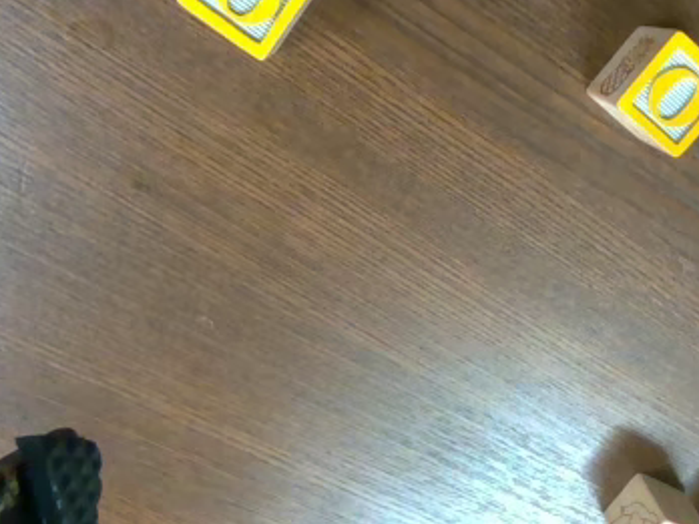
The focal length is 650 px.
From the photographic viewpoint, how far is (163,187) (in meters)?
0.246

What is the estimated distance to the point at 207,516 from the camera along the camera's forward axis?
303mm

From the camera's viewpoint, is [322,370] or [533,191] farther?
[322,370]

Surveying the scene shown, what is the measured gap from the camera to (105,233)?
0.831ft

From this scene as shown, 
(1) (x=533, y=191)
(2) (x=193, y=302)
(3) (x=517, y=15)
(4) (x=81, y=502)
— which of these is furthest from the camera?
(2) (x=193, y=302)

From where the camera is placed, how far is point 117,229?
0.829ft

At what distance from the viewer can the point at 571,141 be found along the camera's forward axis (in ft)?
0.773

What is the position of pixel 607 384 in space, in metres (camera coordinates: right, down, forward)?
(0.112, 0.053, 0.274)

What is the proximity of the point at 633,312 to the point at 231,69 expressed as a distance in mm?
184

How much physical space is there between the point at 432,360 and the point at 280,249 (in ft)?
0.256

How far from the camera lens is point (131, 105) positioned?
0.771 feet

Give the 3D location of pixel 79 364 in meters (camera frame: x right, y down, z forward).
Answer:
(-0.107, 0.041, 0.275)

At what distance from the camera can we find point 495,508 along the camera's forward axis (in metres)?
0.300

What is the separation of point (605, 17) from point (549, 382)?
0.149m

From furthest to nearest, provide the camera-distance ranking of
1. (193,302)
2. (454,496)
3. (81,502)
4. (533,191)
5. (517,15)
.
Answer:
(454,496) > (193,302) > (533,191) > (517,15) > (81,502)

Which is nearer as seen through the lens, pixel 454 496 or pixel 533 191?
pixel 533 191

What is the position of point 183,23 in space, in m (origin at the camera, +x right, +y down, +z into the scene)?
(-0.055, -0.081, 0.224)

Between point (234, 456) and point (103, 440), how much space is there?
54mm

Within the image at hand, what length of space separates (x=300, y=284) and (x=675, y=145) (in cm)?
14.6

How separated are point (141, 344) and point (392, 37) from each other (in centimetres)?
15.4

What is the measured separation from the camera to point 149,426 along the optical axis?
286 mm

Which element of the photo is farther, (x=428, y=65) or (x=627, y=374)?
(x=627, y=374)

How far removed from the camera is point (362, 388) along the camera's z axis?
27.7 centimetres
